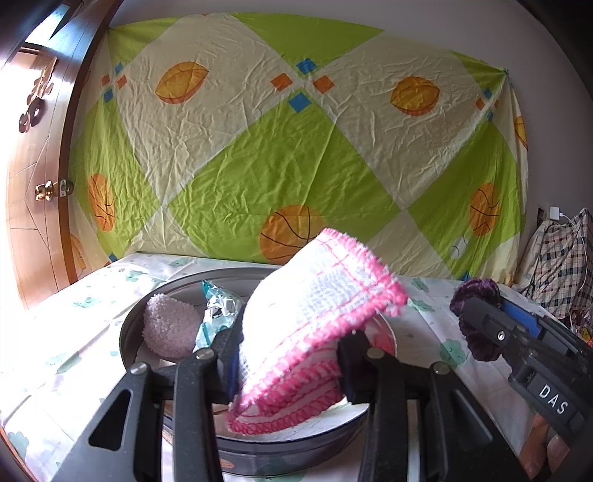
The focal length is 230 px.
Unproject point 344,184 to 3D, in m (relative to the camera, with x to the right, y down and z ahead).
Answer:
(0.113, -0.144, 0.446)

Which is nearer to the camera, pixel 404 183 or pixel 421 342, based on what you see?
pixel 421 342

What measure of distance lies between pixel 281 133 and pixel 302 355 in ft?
1.470

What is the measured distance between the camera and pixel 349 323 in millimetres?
70

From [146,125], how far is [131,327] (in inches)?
19.28

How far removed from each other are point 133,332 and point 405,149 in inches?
22.45

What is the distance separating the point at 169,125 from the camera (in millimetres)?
411

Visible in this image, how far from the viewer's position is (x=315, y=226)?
1.578 feet

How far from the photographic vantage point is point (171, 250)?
52.1cm

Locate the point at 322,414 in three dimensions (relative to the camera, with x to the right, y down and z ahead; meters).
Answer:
(0.029, 0.141, 0.161)

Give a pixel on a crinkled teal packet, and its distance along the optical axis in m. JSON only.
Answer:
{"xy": [217, 311], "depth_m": 0.202}

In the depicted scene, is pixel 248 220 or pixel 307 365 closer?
pixel 307 365

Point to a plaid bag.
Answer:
(556, 259)

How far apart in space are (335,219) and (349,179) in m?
0.091

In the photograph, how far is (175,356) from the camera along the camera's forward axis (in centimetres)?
19.6

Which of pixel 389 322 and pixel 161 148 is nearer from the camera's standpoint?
pixel 389 322

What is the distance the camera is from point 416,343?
0.269 metres

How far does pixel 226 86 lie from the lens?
385mm

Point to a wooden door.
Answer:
[33,185]

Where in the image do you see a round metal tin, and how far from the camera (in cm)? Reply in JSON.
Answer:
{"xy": [128, 333], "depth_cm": 16.7}

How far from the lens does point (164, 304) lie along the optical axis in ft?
0.708
